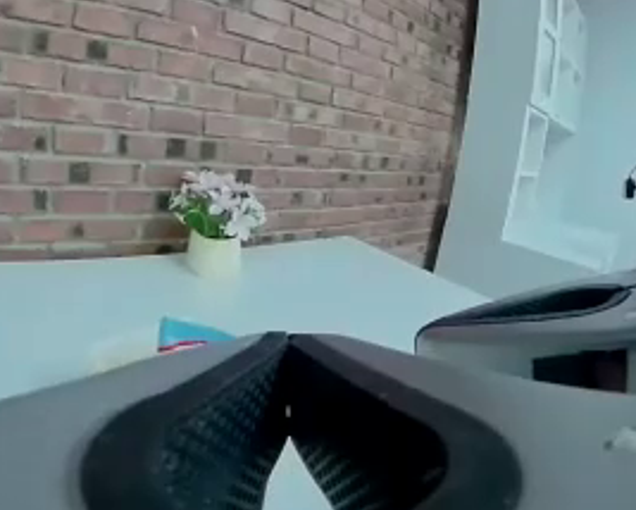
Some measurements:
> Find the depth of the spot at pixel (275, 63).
741 millimeters
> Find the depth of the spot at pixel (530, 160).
1313 millimeters
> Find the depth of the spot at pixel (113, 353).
279 millimeters
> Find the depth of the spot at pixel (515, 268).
1264 millimeters
